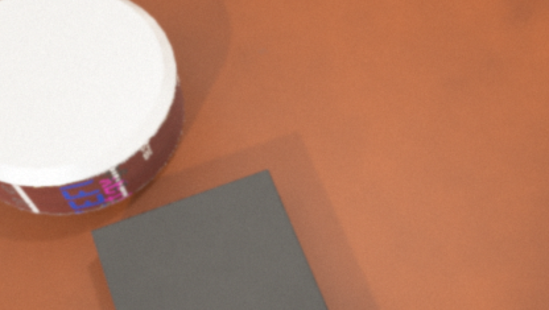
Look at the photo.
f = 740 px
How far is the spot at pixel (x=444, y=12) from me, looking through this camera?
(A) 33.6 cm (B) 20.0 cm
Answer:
A
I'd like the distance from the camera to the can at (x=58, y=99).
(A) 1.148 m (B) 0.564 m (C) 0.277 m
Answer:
C
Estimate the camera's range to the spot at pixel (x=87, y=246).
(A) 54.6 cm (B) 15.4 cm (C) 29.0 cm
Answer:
C
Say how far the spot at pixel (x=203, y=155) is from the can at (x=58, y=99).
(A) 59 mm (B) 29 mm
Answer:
A
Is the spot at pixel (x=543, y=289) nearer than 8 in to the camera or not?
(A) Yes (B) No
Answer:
B
